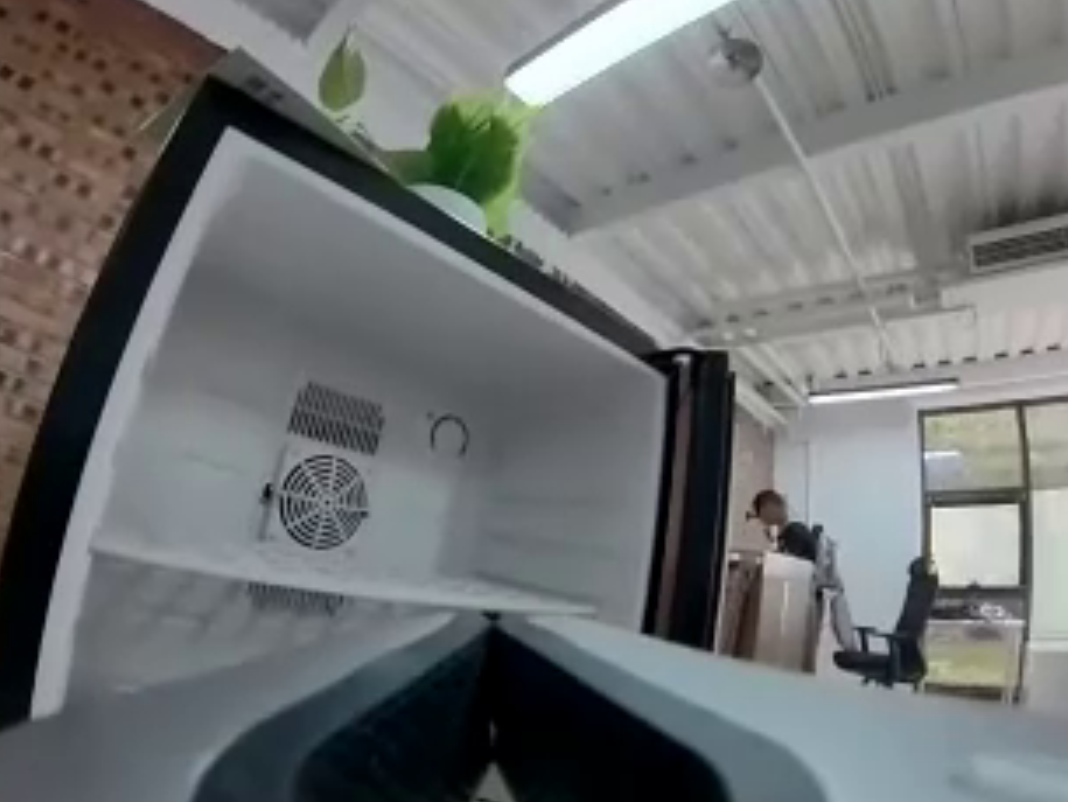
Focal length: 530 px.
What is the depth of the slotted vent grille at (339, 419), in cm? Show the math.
Real size ≈ 8.2 cm
Edge pixels: (294, 404), (381, 433)
Size in the image = √((381 − 294)² + (433 − 404)²) = 92 px
Distance = focal length × real size ÷ size in the image = 530 × 8.2 ÷ 92 = 47.2 cm
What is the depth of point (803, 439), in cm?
404.6
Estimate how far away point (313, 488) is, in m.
0.421
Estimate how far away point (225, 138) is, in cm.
22.9
